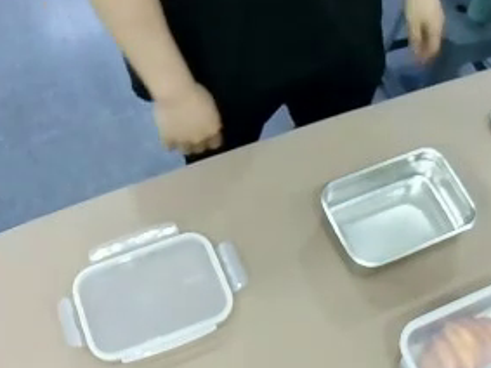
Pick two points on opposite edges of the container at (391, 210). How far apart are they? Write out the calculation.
True size ~ 12.6 cm
Opposite edges: (380, 165), (417, 252)
Size in pixels = sqrt((417 - 380)**2 + (252 - 165)**2) = 95 px
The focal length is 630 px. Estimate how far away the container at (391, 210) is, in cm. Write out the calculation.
Depth = focal length * true size / size in pixels = 630 * 12.6 / 95 = 83.6 cm
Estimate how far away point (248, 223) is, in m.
0.82
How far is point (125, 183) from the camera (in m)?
1.86
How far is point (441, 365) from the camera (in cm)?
72.0
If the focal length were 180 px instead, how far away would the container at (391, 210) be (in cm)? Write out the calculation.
Depth = focal length * true size / size in pixels = 180 * 12.6 / 95 = 23.9 cm
